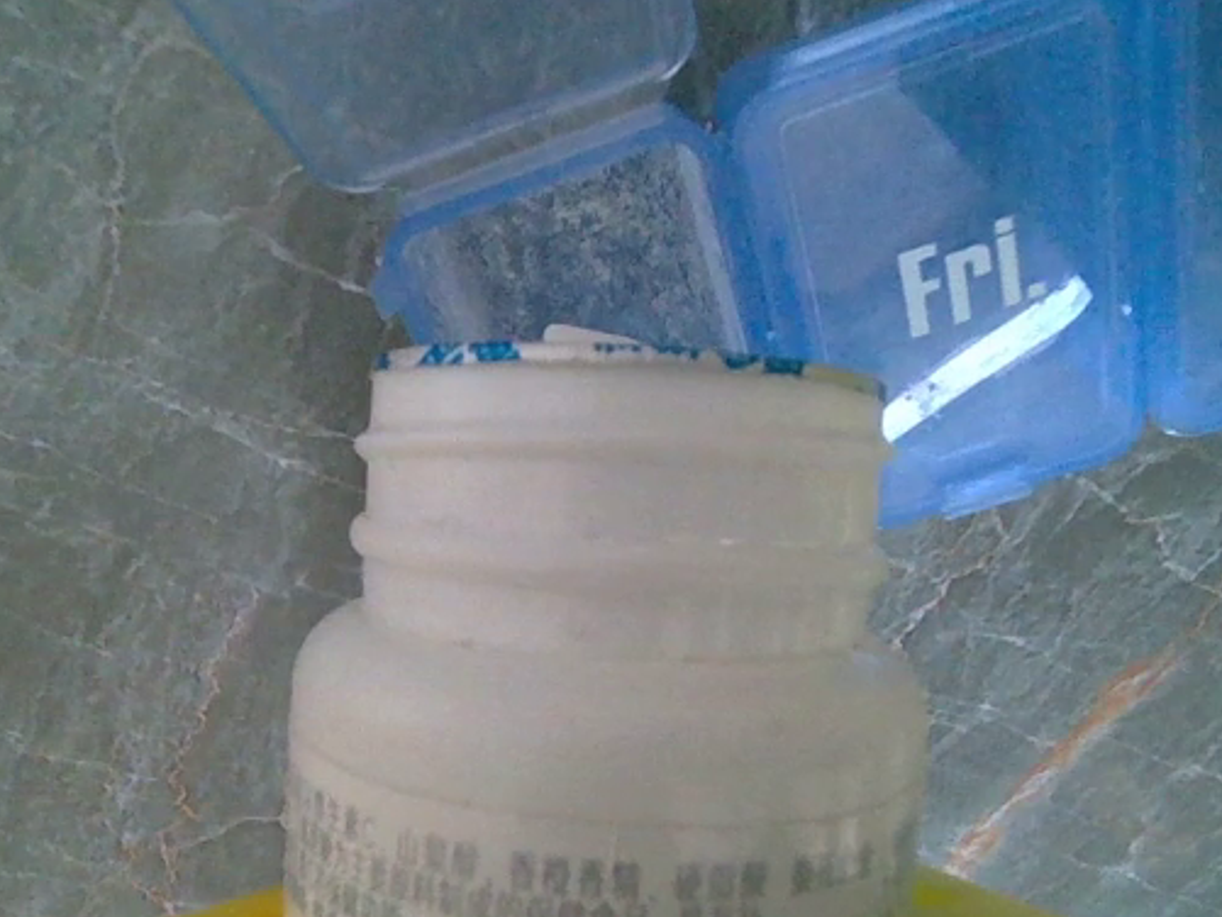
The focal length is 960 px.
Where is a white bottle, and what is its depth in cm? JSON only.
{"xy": [611, 742], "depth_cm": 5.8}
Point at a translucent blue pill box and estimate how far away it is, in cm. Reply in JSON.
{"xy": [1050, 196], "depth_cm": 7.0}
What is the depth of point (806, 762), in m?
0.061
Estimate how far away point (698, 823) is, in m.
0.058
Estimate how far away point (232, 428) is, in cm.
10.4
